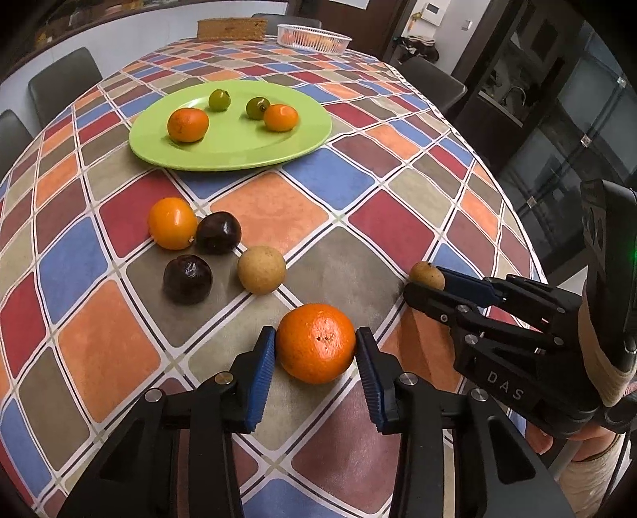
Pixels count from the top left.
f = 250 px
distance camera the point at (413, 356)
5.8in.
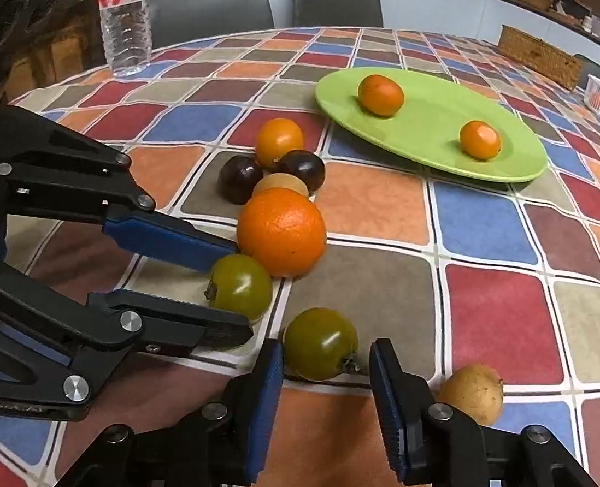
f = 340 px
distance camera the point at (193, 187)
7.9in.
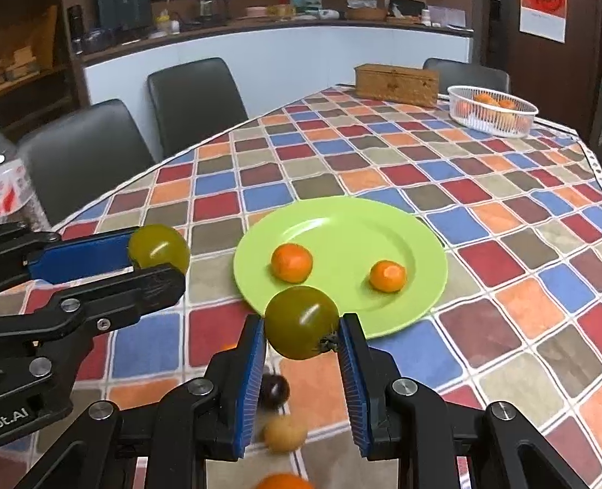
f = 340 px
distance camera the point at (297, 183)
20.1in.
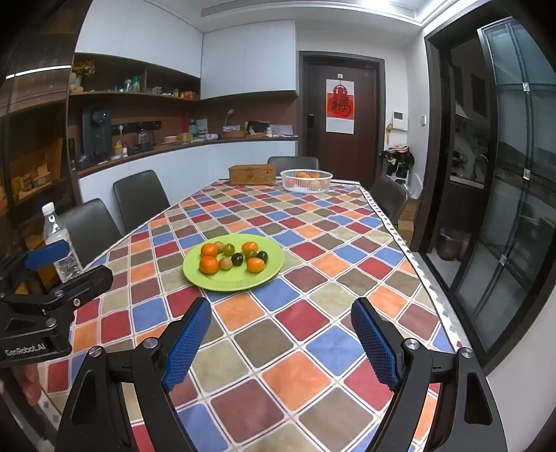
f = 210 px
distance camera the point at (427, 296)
13.6in.
